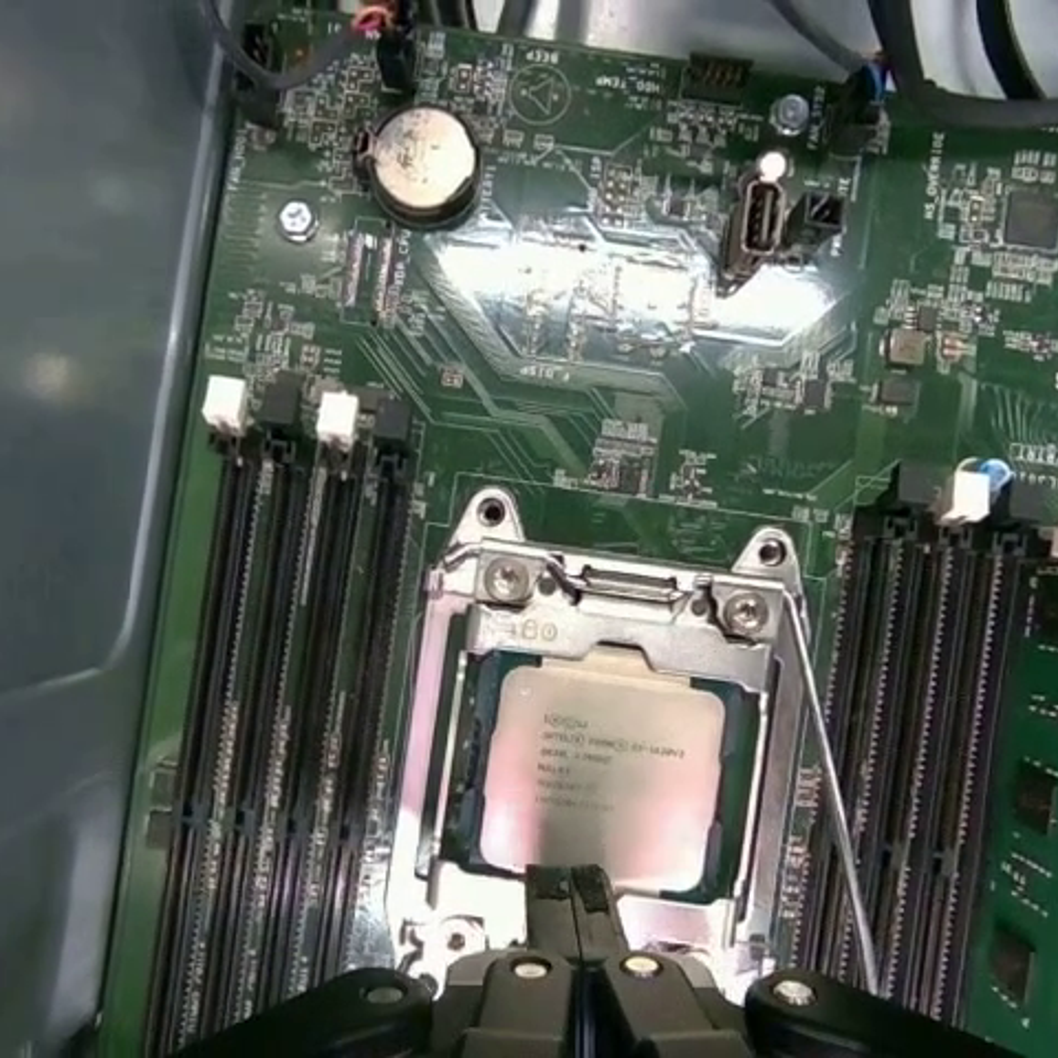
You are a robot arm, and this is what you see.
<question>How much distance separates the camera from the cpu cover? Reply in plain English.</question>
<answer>The camera is 165 millimeters from the cpu cover.</answer>
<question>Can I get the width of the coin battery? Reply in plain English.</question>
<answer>I'd say 22 millimeters.</answer>
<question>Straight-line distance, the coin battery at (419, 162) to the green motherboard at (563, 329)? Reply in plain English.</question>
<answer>It's about 42 millimeters.</answer>
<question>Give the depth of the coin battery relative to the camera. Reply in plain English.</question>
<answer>168 millimeters or so.</answer>
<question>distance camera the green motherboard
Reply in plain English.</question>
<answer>The camera is 174 millimeters from the green motherboard.</answer>
